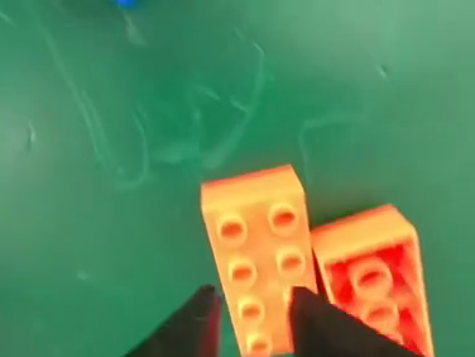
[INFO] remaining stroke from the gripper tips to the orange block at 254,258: 1.9 cm
